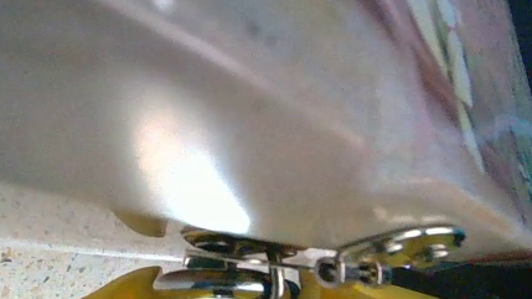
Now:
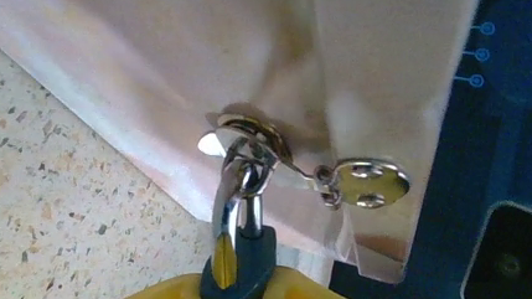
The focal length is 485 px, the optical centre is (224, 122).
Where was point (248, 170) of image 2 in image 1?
moved
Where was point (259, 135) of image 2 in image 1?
moved
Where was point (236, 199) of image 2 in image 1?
moved
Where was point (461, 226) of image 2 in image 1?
out of view
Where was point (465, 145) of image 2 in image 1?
out of view
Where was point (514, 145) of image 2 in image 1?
out of view
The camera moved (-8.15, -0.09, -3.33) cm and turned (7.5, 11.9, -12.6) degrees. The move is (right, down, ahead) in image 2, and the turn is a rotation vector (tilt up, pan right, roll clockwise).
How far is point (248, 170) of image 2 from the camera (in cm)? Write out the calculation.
In image 1: it moved, so can't triangulate
Depth: about 8.8 cm
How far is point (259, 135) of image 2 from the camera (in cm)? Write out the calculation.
In image 1: it moved, so can't triangulate
Depth: about 8.9 cm
